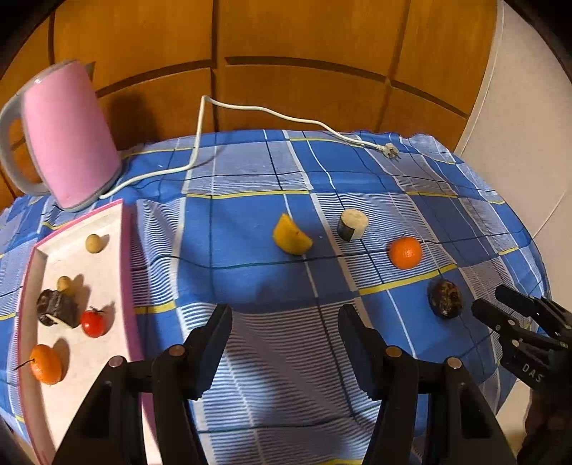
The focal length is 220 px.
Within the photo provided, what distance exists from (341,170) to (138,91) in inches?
16.66

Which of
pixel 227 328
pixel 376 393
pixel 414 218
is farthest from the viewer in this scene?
pixel 414 218

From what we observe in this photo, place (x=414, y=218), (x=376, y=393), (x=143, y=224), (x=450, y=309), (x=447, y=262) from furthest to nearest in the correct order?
(x=414, y=218), (x=447, y=262), (x=143, y=224), (x=450, y=309), (x=376, y=393)

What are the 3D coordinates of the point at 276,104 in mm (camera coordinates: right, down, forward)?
(-16, -298, 383)

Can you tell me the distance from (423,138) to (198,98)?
58.5 centimetres

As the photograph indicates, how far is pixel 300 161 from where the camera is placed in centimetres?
33.7

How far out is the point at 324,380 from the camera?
0.15m

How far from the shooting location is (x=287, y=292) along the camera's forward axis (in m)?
0.20

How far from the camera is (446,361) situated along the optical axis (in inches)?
2.44

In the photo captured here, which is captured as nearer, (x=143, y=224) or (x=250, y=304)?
(x=250, y=304)

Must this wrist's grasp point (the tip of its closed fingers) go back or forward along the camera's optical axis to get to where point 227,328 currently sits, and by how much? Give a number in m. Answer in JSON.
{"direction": "back", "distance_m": 0.026}

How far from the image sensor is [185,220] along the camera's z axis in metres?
0.23

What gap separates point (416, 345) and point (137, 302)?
267 millimetres

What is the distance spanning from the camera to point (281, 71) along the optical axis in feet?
1.07

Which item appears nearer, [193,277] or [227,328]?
[227,328]

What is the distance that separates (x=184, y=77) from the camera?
0.945ft

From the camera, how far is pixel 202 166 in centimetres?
30.7

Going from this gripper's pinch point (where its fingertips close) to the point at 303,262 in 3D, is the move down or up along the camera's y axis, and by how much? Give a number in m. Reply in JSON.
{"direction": "up", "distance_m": 0.022}

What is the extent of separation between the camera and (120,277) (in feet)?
0.49

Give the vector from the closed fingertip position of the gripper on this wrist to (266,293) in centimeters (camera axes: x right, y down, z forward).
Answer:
(-1.6, 0.5, 6.4)

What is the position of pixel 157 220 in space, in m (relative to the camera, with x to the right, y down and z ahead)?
(-0.141, -0.032, 0.215)

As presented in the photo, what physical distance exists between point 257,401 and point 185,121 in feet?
1.55

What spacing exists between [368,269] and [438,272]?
0.339 ft

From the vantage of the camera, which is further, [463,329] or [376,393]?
[463,329]

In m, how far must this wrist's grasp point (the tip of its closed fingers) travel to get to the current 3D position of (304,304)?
0.07

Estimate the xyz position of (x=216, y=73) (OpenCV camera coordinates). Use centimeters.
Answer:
(-12.9, -33.4, 30.4)

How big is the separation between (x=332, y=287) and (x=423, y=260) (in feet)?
0.44
